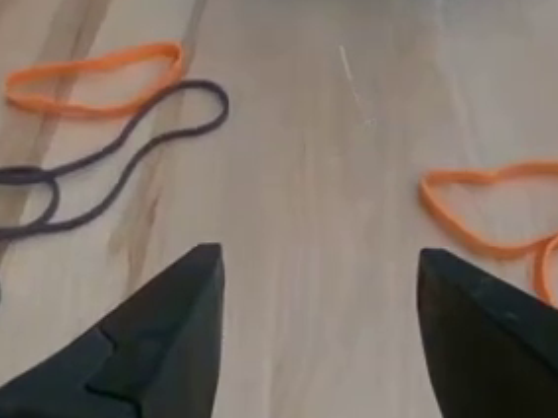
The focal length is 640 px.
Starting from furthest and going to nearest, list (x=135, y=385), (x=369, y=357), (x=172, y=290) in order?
(x=369, y=357) > (x=172, y=290) > (x=135, y=385)

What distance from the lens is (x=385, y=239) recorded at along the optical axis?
232 millimetres

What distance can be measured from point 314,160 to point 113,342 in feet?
0.613

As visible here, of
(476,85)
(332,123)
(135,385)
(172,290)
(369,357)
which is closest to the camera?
(135,385)

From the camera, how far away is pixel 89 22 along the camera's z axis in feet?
0.968

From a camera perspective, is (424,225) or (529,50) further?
(529,50)

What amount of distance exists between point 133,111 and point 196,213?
59mm

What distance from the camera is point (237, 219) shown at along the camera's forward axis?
23.3cm

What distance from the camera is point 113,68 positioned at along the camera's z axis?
277 millimetres

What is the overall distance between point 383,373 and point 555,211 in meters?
0.098

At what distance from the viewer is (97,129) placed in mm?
254

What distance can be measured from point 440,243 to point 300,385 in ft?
0.244

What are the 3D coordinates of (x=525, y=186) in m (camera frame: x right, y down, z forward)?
(0.096, -0.009, 0.251)

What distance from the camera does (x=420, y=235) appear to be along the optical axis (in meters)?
0.234

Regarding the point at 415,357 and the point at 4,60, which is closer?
the point at 415,357

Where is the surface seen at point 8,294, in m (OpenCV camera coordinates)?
(-0.088, 0.028, 0.207)

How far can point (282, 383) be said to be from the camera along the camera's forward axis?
19.7 cm

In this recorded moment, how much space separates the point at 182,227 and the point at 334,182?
0.199 feet

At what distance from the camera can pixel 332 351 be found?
20.4 cm

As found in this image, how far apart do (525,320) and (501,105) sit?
0.218m

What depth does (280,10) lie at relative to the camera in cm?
31.1

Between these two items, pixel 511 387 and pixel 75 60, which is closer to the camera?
pixel 511 387

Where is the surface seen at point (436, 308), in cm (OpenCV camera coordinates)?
(2.4, 1.5, 9.8)
